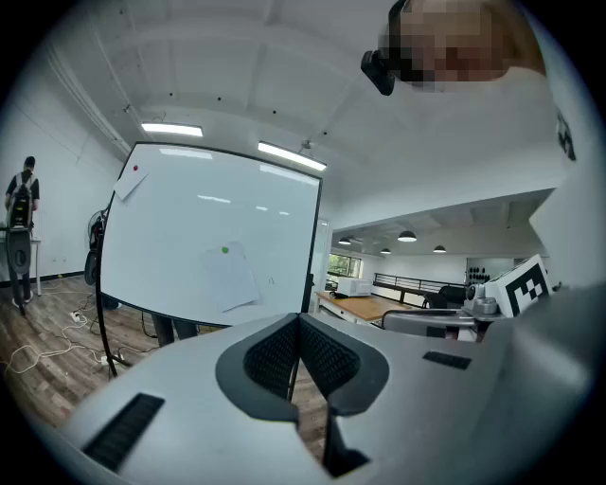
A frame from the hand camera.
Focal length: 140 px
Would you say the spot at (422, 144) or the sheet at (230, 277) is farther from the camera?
Between the spot at (422, 144) and the sheet at (230, 277), the object deeper in the scene is the spot at (422, 144).
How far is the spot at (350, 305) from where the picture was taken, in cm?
The image puts the spot at (350, 305) at a depth of 157 centimeters.
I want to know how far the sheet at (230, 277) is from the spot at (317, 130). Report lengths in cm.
The distance separating the sheet at (230, 277) and the spot at (317, 130) is roughly 308 centimeters.
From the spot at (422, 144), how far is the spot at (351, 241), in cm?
distance from the spot at (422, 144) to the spot at (351, 241) is roughly 410 centimeters
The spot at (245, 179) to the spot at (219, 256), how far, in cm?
Going straight from the spot at (245, 179) to the spot at (219, 256) covers 40 centimeters.
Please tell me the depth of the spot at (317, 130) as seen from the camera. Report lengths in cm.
The range from the camera to the spot at (317, 130) is 243 centimeters.
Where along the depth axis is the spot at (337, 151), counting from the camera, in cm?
The estimated depth of the spot at (337, 151) from the camera is 290 centimeters.
